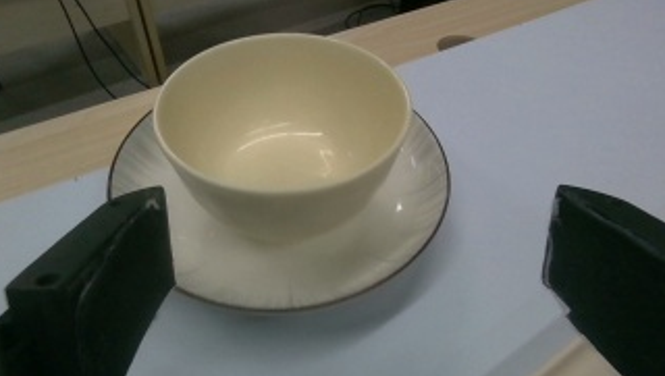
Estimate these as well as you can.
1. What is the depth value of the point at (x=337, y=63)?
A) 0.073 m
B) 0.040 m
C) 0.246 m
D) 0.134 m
C)
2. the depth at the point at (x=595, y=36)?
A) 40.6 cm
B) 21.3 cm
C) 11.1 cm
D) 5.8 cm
A)
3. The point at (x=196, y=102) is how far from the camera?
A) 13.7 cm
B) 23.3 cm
B)
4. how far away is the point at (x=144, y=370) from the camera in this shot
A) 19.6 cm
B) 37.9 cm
A)
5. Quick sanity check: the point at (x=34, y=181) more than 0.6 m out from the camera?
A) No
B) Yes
A)
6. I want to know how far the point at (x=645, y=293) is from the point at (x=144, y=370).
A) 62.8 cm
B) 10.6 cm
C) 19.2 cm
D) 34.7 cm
C)
